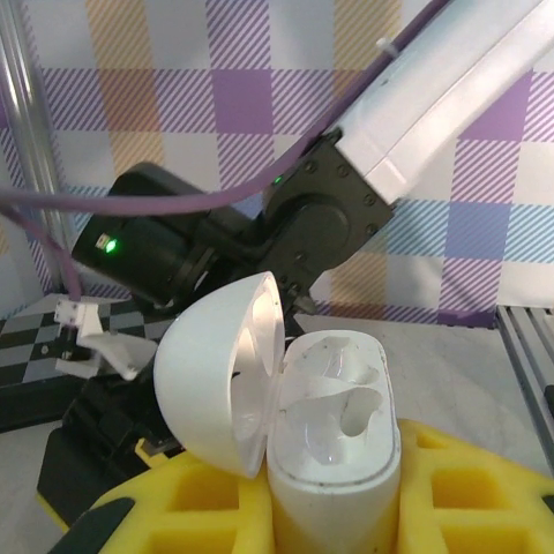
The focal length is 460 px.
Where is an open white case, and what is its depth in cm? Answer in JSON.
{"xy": [337, 462], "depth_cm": 6.3}
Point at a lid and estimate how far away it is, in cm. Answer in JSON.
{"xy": [218, 375], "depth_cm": 6.1}
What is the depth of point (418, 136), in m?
0.245
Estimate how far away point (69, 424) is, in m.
0.265
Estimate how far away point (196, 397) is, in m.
0.062
